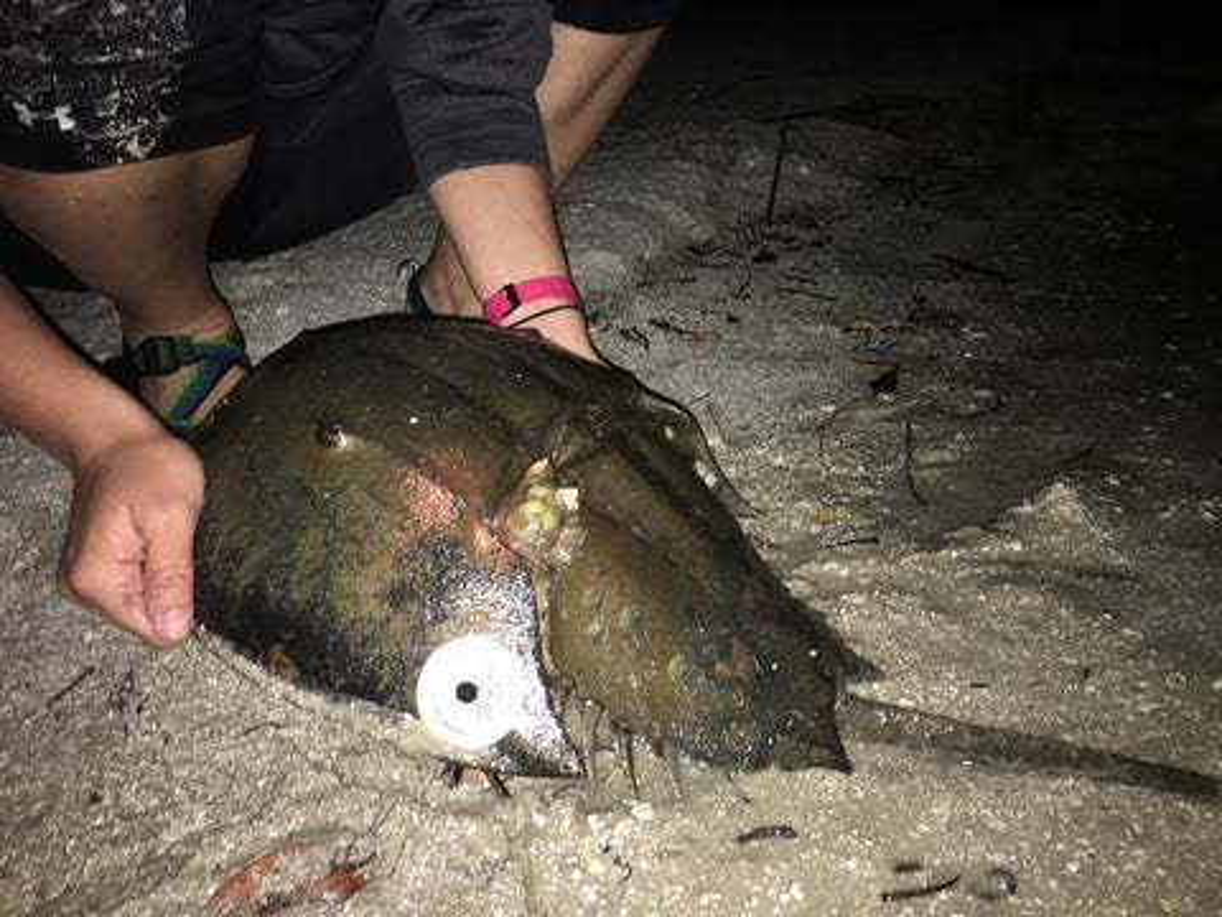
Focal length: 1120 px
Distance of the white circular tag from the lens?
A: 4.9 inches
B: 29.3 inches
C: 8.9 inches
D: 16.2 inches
D

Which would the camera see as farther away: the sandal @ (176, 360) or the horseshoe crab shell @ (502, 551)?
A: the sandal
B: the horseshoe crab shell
A

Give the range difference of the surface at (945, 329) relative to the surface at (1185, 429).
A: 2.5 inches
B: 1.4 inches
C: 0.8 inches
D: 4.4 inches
D

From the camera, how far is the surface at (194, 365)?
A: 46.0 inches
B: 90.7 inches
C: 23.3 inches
C

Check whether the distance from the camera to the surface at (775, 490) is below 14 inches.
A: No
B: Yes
A

